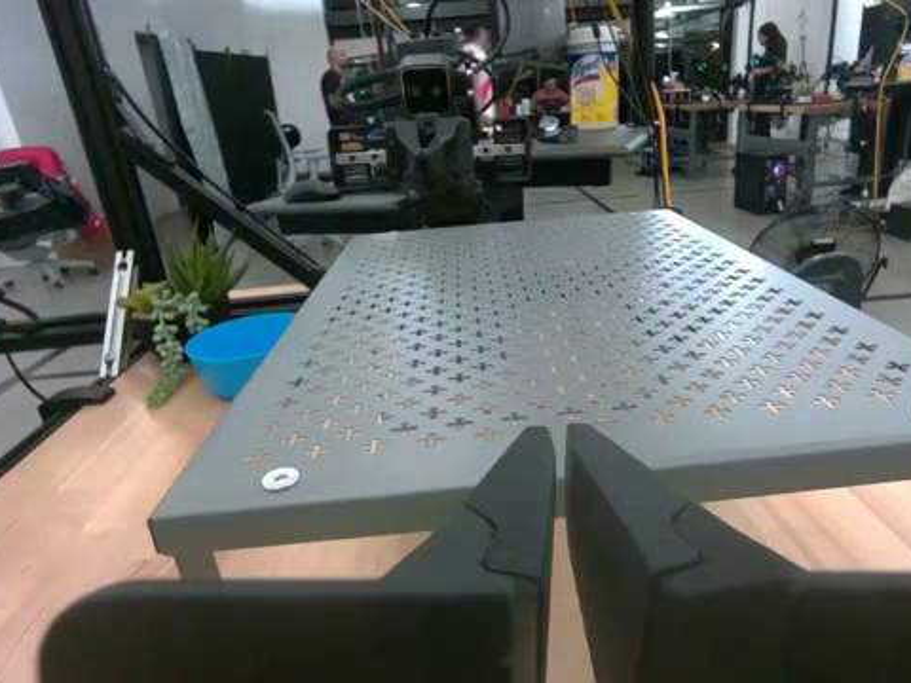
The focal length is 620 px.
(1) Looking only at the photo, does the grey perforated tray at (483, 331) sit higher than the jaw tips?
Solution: Yes.
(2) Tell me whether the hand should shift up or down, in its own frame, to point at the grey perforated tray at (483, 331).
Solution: In the end effector's frame, pointing straight at the grey perforated tray at (483, 331) requires the gripper to move down.
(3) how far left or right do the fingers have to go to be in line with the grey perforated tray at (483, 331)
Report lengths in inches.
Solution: Relative to the jaws, the side-to-side position of the grey perforated tray is 0.8 inches left.
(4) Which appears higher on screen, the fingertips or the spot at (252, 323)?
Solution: The spot at (252, 323) is higher in the picture.
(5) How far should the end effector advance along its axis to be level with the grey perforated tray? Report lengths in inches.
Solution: Ignoring sideways offset, the grey perforated tray is ahead of the fingertips along the approach axis by 5.3 inches.
